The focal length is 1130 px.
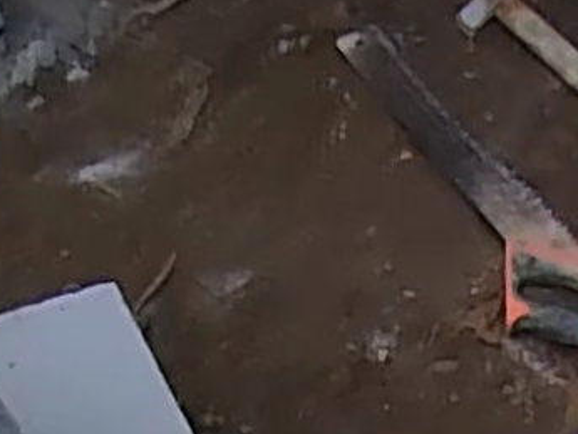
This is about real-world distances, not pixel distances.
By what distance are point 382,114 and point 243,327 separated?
0.341 m

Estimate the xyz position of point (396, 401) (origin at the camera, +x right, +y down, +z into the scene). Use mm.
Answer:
(106, 182, 1106)

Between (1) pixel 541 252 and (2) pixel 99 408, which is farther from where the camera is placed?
(1) pixel 541 252

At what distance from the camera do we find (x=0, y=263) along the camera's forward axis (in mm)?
1248

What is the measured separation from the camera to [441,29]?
4.801ft

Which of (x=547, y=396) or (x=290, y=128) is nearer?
(x=547, y=396)

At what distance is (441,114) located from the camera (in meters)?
1.343

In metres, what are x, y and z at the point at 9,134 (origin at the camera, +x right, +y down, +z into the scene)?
(-0.328, -0.096, 1.369)

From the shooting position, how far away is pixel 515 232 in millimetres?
1209

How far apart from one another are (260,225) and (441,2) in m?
0.438

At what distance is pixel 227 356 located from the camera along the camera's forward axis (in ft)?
3.773

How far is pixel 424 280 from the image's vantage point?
3.895 ft

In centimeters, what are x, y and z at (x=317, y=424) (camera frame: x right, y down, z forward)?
(2.8, 20.3, 110.0)

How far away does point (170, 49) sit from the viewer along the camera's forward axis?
1435 millimetres

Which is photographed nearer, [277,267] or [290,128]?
[277,267]

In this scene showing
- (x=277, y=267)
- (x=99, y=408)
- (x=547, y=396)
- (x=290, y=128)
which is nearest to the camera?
(x=99, y=408)

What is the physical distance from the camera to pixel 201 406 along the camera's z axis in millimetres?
1118

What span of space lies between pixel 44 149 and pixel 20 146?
0.088 feet

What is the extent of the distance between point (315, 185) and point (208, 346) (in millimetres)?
247

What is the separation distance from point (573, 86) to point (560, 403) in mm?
425

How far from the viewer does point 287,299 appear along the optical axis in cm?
119.5

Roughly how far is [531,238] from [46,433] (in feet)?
2.012

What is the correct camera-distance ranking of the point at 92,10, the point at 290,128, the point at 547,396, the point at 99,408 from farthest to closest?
the point at 92,10 → the point at 290,128 → the point at 547,396 → the point at 99,408
